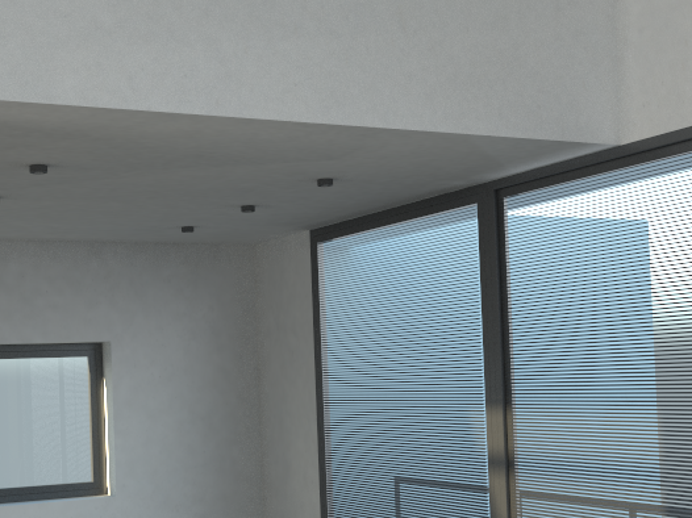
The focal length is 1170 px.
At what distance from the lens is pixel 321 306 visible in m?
7.86

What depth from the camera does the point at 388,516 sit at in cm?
711

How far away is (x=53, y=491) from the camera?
803 cm

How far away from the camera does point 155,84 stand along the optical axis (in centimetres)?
433

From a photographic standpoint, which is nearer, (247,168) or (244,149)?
(244,149)

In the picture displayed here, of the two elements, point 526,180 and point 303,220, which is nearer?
point 526,180

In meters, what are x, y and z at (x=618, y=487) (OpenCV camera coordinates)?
(1.26, 1.06, 5.42)

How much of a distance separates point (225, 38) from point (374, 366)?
127 inches

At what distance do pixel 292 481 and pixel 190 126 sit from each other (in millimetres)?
4162

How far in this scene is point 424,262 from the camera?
6829 mm

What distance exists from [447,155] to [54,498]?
4.18 metres

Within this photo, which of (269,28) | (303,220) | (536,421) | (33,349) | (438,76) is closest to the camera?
(269,28)

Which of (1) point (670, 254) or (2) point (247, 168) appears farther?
(2) point (247, 168)

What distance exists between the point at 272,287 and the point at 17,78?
4549 mm

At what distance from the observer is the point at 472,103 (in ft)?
16.6

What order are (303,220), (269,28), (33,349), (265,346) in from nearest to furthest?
(269,28)
(303,220)
(33,349)
(265,346)

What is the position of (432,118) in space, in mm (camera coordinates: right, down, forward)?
(354, -578, 4934)

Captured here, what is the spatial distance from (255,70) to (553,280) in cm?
205

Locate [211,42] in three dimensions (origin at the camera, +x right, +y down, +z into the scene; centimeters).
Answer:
(-51, -81, 446)

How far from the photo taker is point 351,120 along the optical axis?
4.74 metres

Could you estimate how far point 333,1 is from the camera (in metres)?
4.75

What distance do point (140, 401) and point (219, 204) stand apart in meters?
2.17

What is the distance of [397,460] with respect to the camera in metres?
7.02
